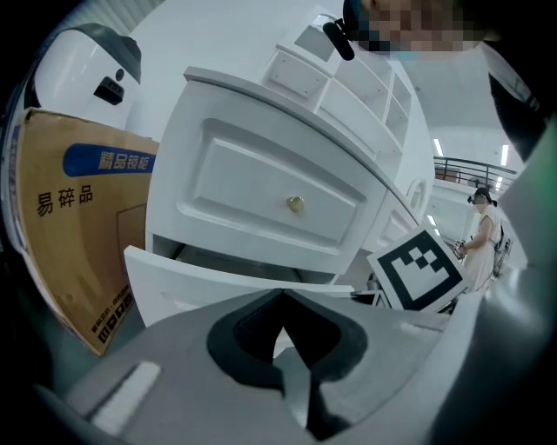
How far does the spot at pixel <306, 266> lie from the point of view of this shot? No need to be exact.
Approximately 227 mm

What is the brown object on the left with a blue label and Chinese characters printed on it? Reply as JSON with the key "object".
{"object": "cardboard box"}

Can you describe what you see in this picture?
A gripper is in front of a white cabinet whose lower drawer is partly open, with a cardboard box on the left and people in the background on the right and at the top.

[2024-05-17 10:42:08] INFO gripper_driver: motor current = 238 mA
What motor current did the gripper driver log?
The gripper driver logged a motor current of 238 mA.

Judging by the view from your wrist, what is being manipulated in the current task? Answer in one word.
Drawer

